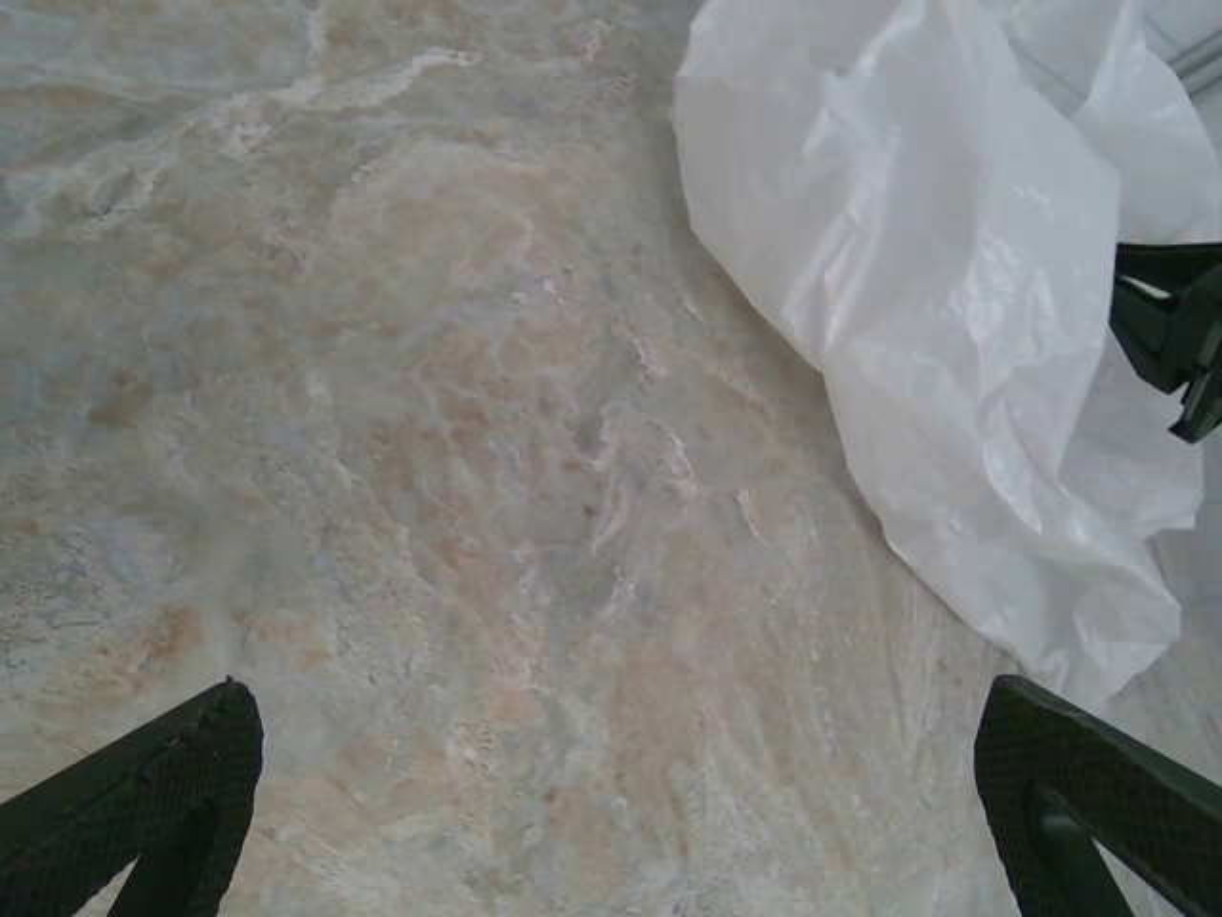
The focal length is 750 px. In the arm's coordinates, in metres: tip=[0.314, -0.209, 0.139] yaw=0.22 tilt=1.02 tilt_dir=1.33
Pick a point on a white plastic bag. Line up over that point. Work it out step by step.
White plastic bag: at (898, 201)
Spot straight below the gripper: (321, 743)
Error right in the picture ~ 0.157 m
Error up in the picture ~ 0.188 m
Picture right, in the arm's axes = (cos(yaw), sin(yaw)) = (cos(0.22), sin(0.22)) = (0.976, 0.218)
Picture up, in the arm's axes = (-sin(yaw), cos(yaw)) = (-0.218, 0.976)
Move = error right * picture right + error up * picture up = 0.157 * (0.976, 0.218) + 0.188 * (-0.218, 0.976) = (0.112, 0.218) m
Goal = tip + move = (0.314, -0.209) + (0.112, 0.218) = (0.426, 0.009) m
Length of the move = sqrt(0.112**2 + 0.218**2) = 0.245 m
Lined up to begin with (within 0.02 m)? 0.245 >= 0.02, so no
